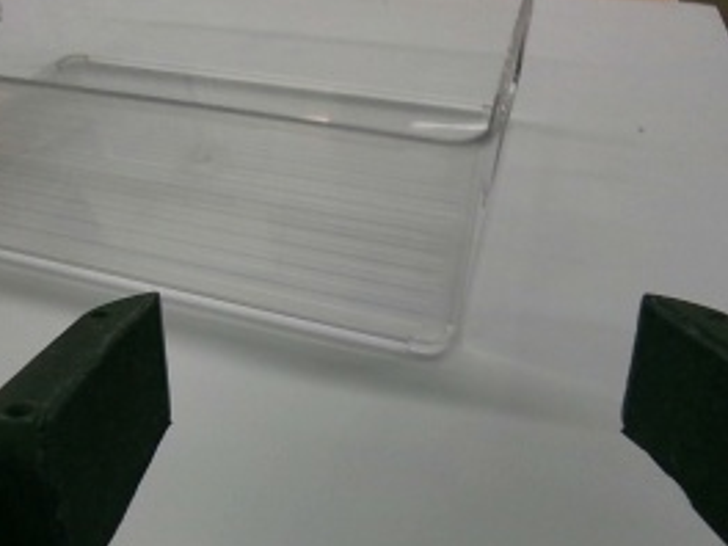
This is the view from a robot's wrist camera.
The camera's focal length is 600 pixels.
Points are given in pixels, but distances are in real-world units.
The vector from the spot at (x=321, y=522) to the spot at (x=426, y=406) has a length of 5 cm.
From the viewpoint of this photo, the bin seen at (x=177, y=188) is 18 cm away.
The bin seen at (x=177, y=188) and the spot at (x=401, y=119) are 13 cm apart.
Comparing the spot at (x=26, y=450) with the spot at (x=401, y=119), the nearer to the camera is the spot at (x=26, y=450).
